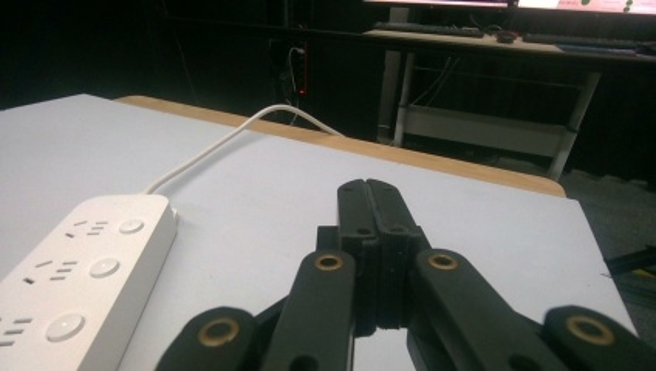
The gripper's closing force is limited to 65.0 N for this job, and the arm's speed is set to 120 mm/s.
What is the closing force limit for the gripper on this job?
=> The gripper's closing force is limited to 65.0 N.
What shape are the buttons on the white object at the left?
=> The buttons are round.
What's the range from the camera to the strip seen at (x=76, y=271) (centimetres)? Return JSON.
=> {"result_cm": 20.0}
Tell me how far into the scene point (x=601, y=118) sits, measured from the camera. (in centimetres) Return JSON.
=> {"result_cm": 190.6}
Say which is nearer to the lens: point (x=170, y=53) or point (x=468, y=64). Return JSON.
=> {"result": "point (x=170, y=53)"}
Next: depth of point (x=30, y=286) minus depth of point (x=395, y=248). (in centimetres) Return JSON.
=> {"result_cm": 11.1}
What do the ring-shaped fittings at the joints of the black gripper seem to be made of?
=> Brass-coloured metal
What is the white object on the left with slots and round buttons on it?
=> A power strip
